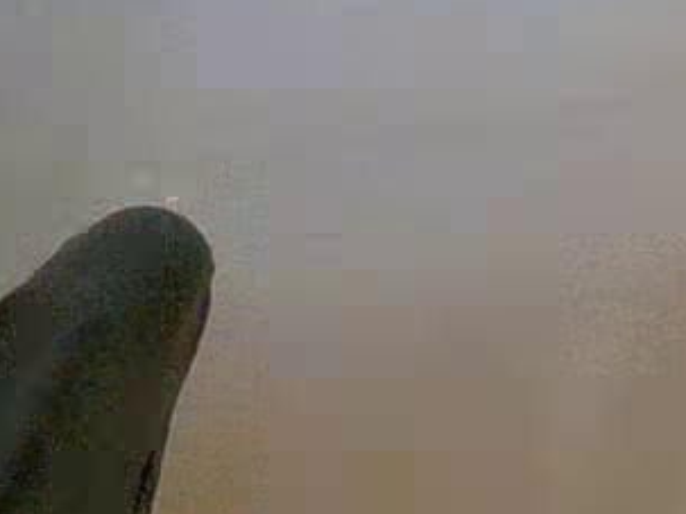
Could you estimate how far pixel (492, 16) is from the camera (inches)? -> 13.2 inches
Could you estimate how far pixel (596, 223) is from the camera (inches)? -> 16.1 inches
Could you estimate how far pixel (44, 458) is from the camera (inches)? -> 2.6 inches
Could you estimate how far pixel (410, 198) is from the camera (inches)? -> 14.8 inches
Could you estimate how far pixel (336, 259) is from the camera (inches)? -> 15.2 inches
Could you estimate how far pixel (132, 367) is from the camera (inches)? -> 3.1 inches
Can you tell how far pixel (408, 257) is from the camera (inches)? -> 15.6 inches
